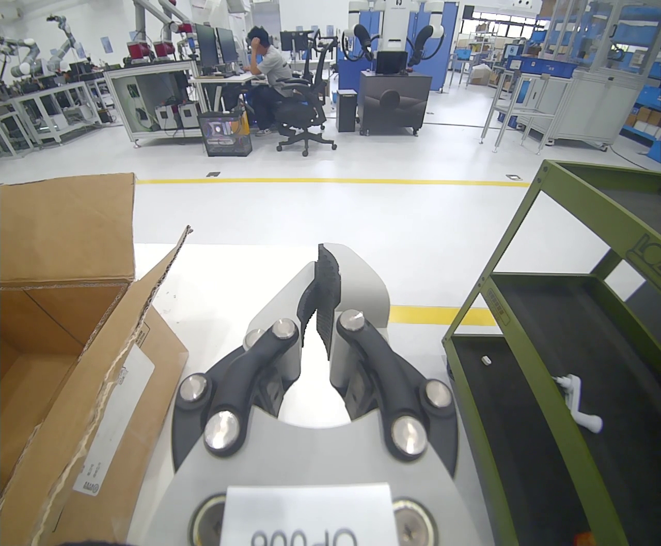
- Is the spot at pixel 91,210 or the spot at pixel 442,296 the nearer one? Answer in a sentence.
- Depth-wise, of the spot at pixel 91,210 and the spot at pixel 442,296, the nearer is the spot at pixel 91,210.
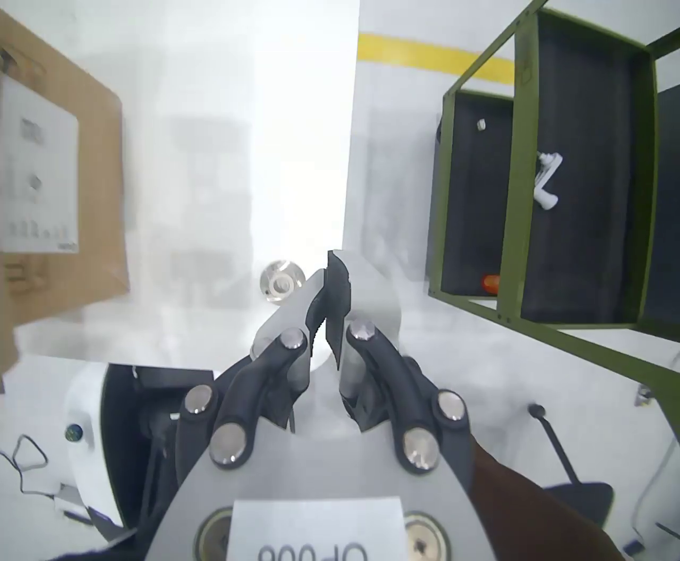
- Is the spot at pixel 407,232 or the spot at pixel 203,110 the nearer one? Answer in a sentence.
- Depth-wise, of the spot at pixel 407,232 and the spot at pixel 203,110, the nearer is the spot at pixel 203,110.
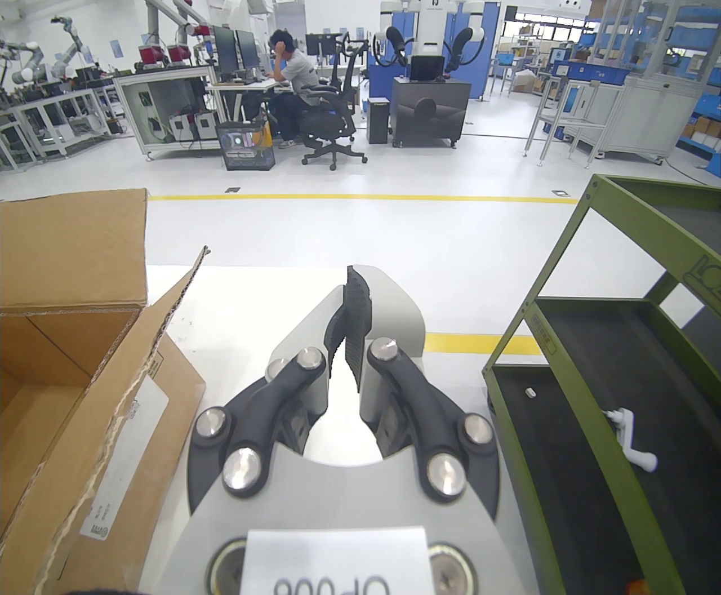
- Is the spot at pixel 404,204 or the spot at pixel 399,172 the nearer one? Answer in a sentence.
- Depth-wise, of the spot at pixel 404,204 and the spot at pixel 399,172, the nearer is the spot at pixel 404,204.
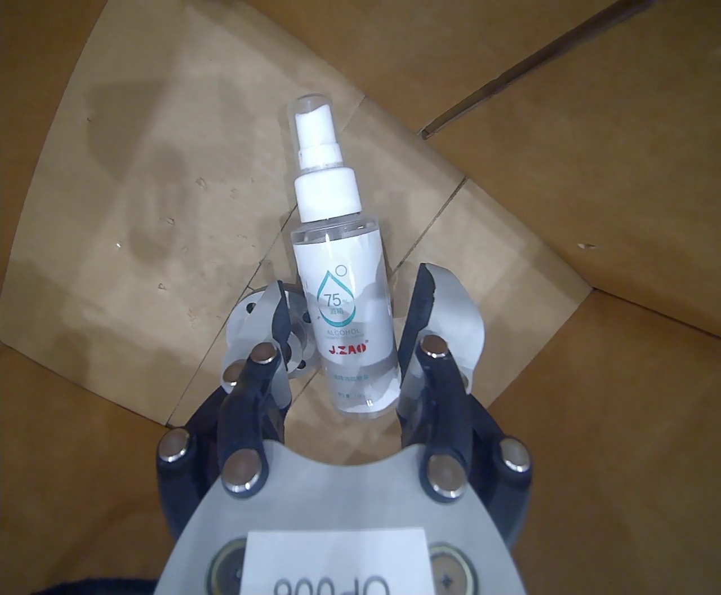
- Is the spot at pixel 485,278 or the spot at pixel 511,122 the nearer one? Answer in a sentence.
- Depth-wise, of the spot at pixel 485,278 and the spot at pixel 511,122, the nearer is the spot at pixel 511,122.
